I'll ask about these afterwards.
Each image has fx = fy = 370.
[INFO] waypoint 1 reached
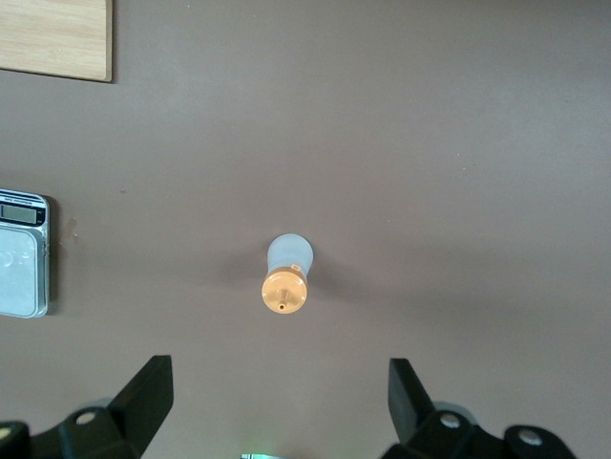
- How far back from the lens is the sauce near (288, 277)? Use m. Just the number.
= 0.426
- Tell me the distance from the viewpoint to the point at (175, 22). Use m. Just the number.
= 0.514
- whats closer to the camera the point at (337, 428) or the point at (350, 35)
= point at (350, 35)
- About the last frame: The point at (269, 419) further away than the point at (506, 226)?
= yep
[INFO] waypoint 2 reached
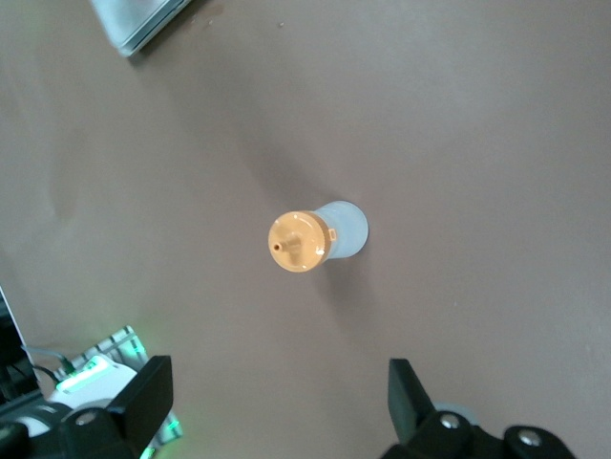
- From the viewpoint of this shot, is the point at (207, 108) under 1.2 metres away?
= yep
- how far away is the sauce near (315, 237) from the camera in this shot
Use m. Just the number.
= 0.312
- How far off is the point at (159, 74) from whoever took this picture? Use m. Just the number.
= 0.554
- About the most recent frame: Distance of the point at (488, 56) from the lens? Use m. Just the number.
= 0.398
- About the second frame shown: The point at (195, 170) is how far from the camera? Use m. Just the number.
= 0.540
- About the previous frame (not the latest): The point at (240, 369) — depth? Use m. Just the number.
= 0.635
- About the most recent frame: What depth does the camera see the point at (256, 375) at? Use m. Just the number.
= 0.522
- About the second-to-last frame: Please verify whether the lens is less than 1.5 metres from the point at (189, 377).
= yep
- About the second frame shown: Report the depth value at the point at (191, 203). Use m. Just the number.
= 0.546
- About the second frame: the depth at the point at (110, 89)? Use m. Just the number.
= 0.589
